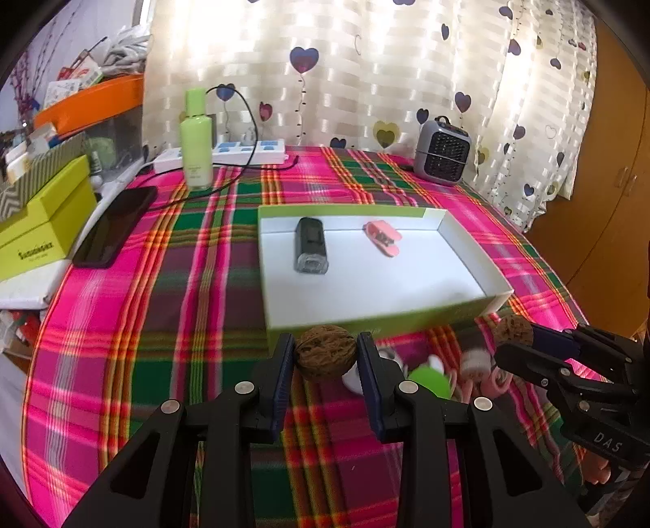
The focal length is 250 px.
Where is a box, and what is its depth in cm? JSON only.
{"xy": [441, 279], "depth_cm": 25.2}
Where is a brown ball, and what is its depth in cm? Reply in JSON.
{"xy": [326, 351], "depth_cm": 10.6}
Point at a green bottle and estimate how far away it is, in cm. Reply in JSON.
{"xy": [197, 125], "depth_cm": 25.6}
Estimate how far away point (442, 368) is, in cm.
15.8
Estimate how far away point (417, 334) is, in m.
0.199
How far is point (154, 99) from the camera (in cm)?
34.8
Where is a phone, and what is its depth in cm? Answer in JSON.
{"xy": [125, 204], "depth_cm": 26.0}
